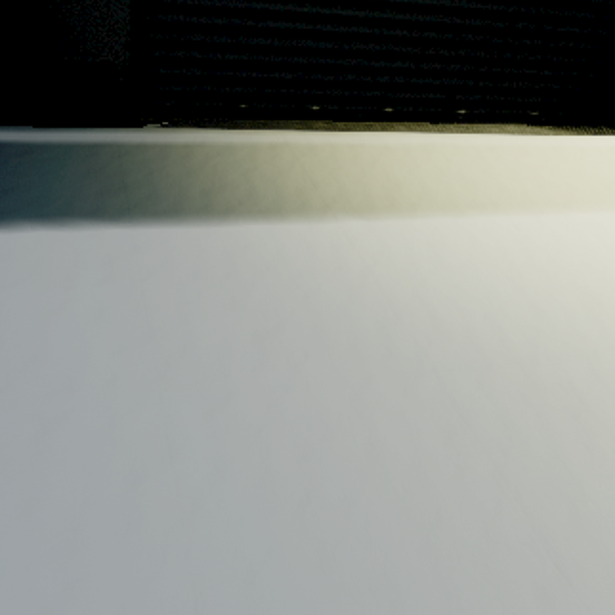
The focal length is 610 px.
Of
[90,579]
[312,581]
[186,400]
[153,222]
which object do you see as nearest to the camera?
[90,579]

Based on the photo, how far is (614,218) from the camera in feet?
14.8

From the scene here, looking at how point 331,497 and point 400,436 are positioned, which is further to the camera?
point 400,436

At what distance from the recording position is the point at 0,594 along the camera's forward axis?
188cm

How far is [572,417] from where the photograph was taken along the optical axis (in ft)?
9.59

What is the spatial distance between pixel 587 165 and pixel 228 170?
3.10m

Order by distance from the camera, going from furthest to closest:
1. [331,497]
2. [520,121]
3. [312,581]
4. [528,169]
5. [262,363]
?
1. [520,121]
2. [528,169]
3. [262,363]
4. [331,497]
5. [312,581]

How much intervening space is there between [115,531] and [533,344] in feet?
7.20

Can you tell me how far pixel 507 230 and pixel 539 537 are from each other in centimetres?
219

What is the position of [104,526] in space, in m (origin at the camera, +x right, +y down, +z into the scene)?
(-0.68, 0.71, 2.09)

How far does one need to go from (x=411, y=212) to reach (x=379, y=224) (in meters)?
0.31

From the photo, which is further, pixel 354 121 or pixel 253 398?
pixel 354 121

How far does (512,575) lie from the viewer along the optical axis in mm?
2306

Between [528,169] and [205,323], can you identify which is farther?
[528,169]

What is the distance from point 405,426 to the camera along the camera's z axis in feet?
8.79

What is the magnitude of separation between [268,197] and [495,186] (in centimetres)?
179

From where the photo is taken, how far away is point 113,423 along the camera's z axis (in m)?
2.39

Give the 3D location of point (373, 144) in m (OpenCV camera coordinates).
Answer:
(0.51, -1.31, 4.77)

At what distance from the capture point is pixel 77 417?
2372mm

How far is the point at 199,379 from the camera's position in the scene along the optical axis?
264 centimetres

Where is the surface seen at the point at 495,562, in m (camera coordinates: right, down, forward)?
(0.63, 0.85, 2.33)

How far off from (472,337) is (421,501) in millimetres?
1057

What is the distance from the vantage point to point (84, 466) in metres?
2.23
